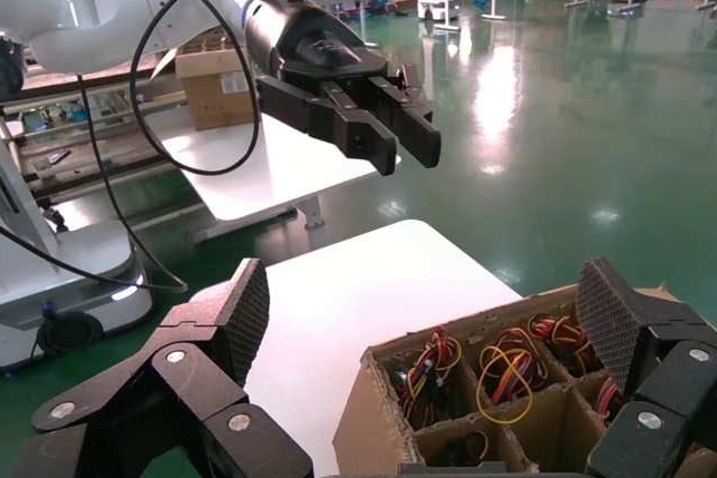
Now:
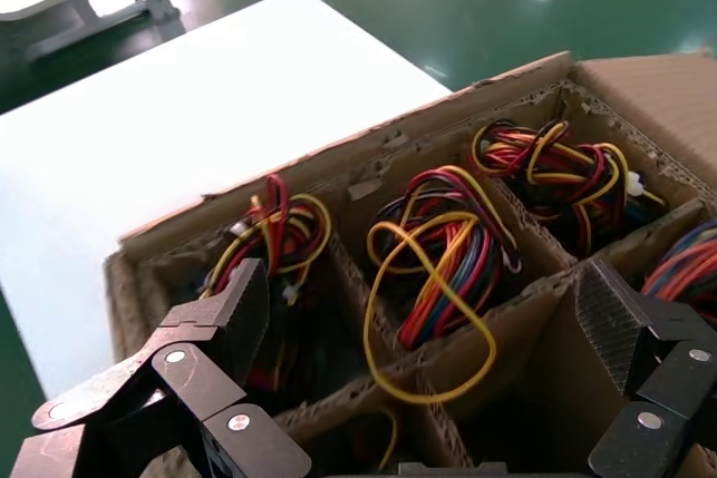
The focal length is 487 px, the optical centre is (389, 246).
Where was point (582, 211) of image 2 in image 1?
[577, 355]
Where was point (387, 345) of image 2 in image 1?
[486, 402]
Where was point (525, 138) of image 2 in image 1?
[551, 322]
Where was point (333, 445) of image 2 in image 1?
[459, 445]
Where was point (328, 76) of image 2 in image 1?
[437, 278]
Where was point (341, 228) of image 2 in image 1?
[465, 354]
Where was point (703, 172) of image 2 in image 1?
hidden
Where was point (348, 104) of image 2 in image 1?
[450, 298]
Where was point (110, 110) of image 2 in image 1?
[292, 287]
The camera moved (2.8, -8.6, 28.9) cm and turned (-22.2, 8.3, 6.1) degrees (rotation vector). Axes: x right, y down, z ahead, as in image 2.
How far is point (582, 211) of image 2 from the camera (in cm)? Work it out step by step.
Same point in image 1: (577, 355)
Lens distortion: small
With the camera's turn undone = (577, 355) rotated by (22.2, -8.3, -6.1) degrees = (499, 147)
Parallax in x = 499 - 582 = -83 px
Pixels from centre = 499 - 389 = 110 px
Depth = (focal length · move right - pixels from centre · move ahead) / parallax = (487 · 2.8 - 110 · 28.9) / (-83) = (1363.6 - 3179) / (-83) = -1815.4 / (-83) = 21.9 cm
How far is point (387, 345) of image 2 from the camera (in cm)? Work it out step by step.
Same point in image 1: (486, 402)
Lens distortion: small
With the camera's turn undone = (486, 402) rotated by (22.2, -8.3, -6.1) degrees = (416, 200)
Parallax in y = 200 - 345 = -145 px
Pixels from centre = 200 - 246 = -46 px
Depth = (focal length · move down - pixels from centre · move ahead) / parallax = (487 · (-8.6) - (-46) · 28.9) / (-145) = (-4188.2 - (-1329.4)) / (-145) = -2858.8 / (-145) = 19.7 cm
